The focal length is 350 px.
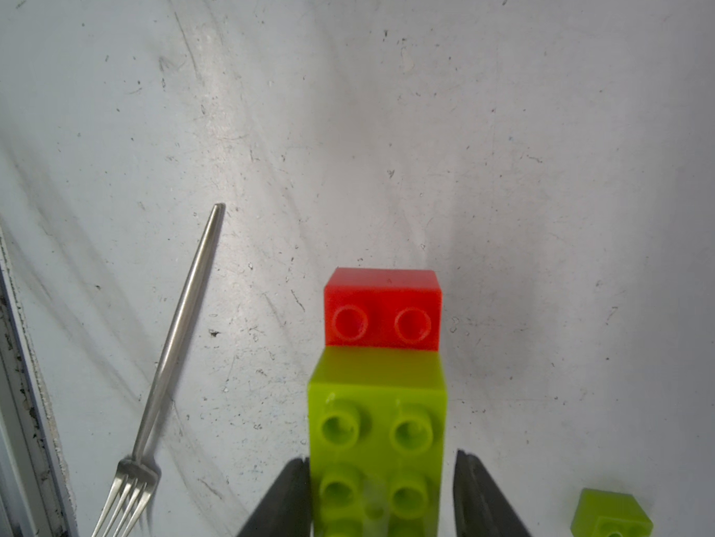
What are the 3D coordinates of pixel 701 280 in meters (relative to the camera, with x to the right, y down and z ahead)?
(0.180, 0.006, 0.170)

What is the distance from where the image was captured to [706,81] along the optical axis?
15.1cm

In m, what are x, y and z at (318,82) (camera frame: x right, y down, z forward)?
(-0.018, -0.082, 0.171)

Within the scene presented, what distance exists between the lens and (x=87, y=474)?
0.24 metres

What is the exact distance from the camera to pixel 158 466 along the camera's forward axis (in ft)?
0.77

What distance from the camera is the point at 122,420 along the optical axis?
23.0 centimetres

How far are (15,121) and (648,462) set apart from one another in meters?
0.39

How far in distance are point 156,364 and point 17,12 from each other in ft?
0.58

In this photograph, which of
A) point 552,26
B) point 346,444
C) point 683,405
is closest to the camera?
point 346,444

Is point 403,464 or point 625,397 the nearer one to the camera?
point 403,464

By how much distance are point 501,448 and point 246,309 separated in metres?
0.17

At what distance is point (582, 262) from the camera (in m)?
0.17

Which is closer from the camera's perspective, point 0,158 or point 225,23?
point 225,23

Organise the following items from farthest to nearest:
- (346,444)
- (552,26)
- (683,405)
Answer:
(683,405), (552,26), (346,444)

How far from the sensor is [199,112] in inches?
7.11

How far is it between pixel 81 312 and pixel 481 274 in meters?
0.23

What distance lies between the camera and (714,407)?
185mm

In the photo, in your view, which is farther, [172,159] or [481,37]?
[172,159]

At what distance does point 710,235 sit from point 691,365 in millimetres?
69

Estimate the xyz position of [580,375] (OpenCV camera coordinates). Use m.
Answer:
(0.128, 0.057, 0.190)

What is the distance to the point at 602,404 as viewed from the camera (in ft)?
0.63

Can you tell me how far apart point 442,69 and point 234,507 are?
27.6cm

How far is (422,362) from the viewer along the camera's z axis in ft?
0.28
